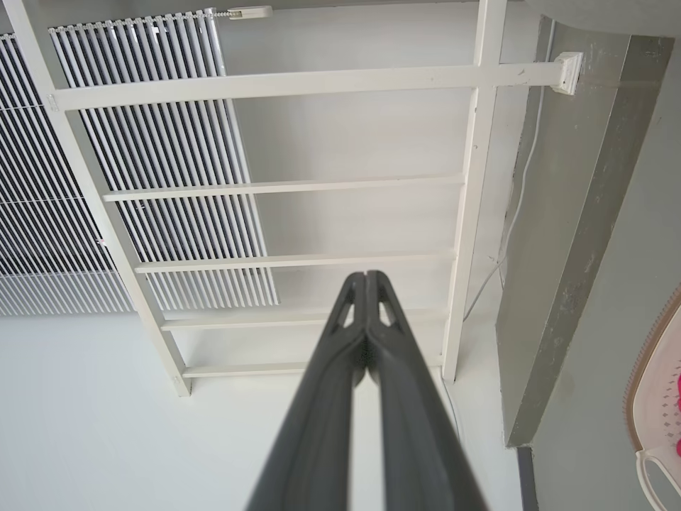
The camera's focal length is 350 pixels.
How far away from the viewer does the point at (648, 235) sit? [meters] Roughly is fine. Digits only.
0.56
In terms of distance from the camera, does the point at (212, 80) exceed the point at (395, 145)?
no
How far into the scene is the point at (459, 151), counting from the camera? [meters] Roughly is fine. Digits only.
0.97
